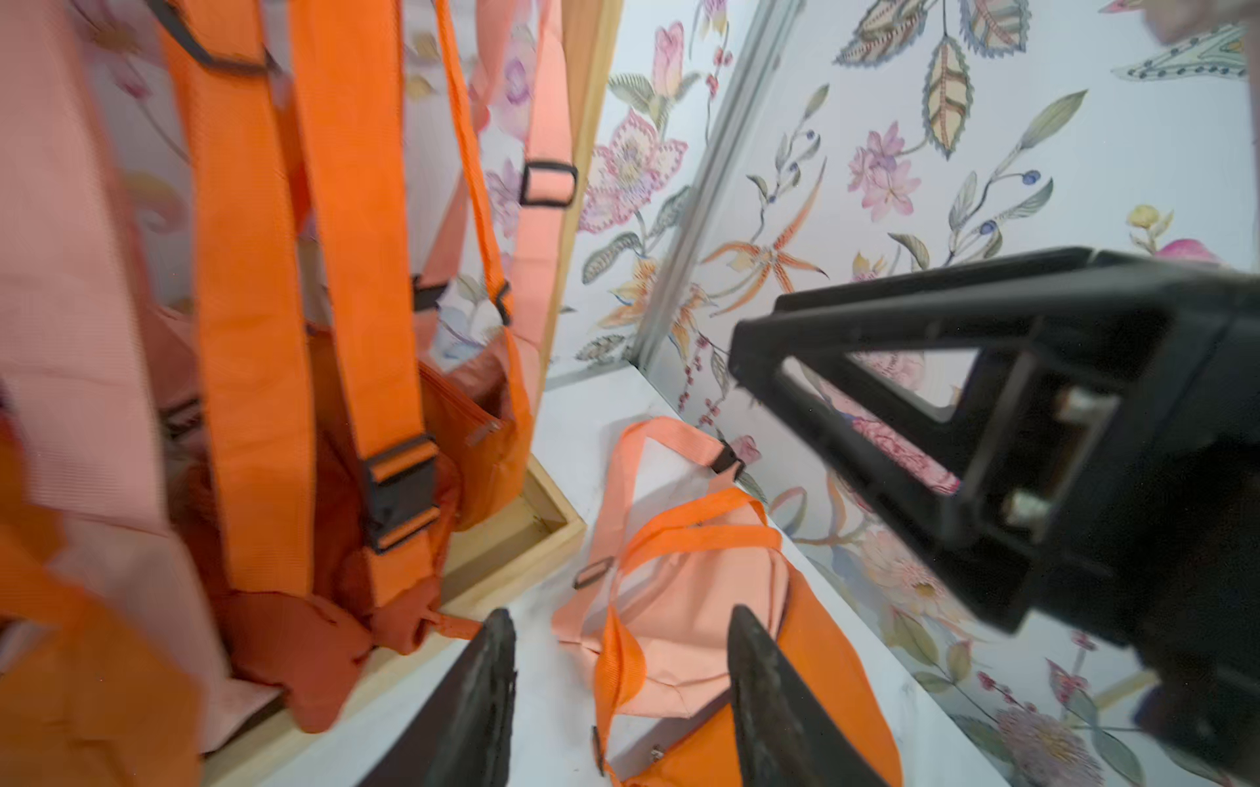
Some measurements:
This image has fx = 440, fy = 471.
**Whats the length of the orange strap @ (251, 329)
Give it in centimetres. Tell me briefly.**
It measures roughly 21.4 cm.

